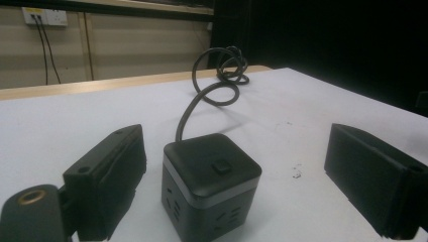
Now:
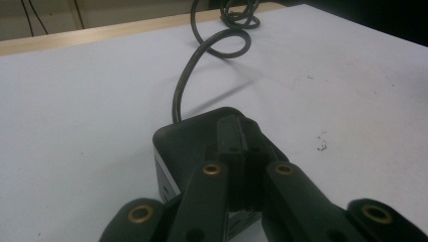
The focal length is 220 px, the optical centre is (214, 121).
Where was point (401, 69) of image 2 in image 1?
[366, 120]
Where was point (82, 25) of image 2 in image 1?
[92, 78]
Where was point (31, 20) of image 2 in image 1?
[49, 72]
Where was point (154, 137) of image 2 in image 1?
[164, 150]
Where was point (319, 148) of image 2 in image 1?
[294, 176]
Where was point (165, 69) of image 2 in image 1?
[169, 111]
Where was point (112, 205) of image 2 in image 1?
hidden
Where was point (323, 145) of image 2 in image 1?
[298, 174]
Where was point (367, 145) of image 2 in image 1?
hidden
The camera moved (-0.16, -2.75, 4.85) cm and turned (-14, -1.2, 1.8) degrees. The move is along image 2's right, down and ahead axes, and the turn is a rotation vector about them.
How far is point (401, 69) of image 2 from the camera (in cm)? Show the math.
Match in image 1: (366, 120)
Lens distortion: small
With the camera's turn undone = (366, 120) rotated by (14, 1.2, -1.8) degrees = (377, 59)
Parallax in x = 377 - 401 = -24 px
Pixels from centre = 377 - 214 = 163 px
Depth = (focal length * move right - pixels from centre * move ahead) / parallax = (220 * (-0.16) - 163 * 4.85) / (-24) = (-35.2 - 790.55) / (-24) = -825.75 / (-24) = 34.4 cm
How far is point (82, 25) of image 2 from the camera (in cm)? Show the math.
Match in image 1: (92, 78)
Lens distortion: small
With the camera's turn undone = (92, 78) rotated by (14, 1.2, -1.8) degrees = (86, 23)
Parallax in x = 86 - 82 = 4 px, too small to triangulate
Depth by eye: about 120.3 cm
